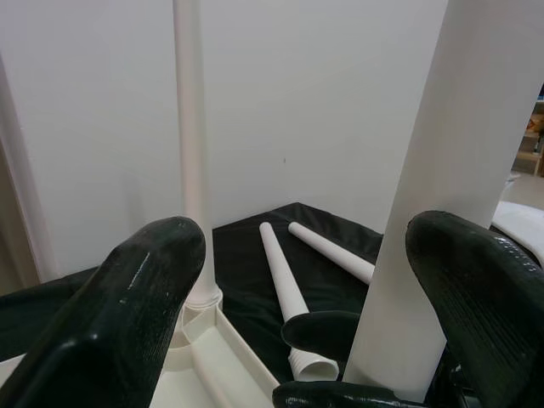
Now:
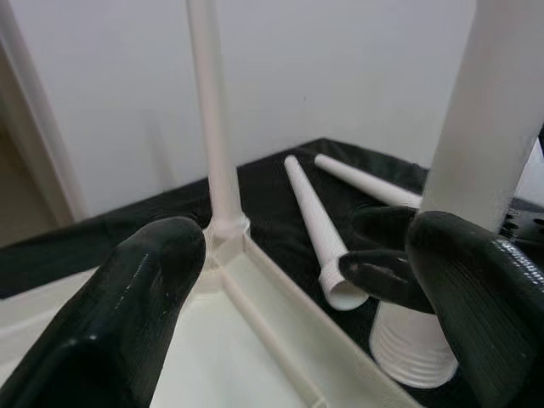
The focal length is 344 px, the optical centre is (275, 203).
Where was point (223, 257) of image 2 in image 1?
[194, 331]
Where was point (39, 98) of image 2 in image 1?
[22, 160]
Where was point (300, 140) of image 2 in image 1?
[275, 204]
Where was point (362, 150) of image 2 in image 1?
[334, 218]
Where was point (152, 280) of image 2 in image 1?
on the gripper
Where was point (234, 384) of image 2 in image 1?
out of view
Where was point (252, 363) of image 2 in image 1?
out of view
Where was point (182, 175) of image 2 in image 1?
hidden
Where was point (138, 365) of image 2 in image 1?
on the gripper
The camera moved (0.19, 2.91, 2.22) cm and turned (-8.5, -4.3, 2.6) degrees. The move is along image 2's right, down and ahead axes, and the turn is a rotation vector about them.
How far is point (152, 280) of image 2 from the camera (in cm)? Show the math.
Match in image 1: it moves with the camera, so can't triangulate
Depth by eye ≈ 6.7 cm
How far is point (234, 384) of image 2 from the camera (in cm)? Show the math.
Match in image 1: out of view, so can't triangulate
Depth by eye ≈ 28.2 cm
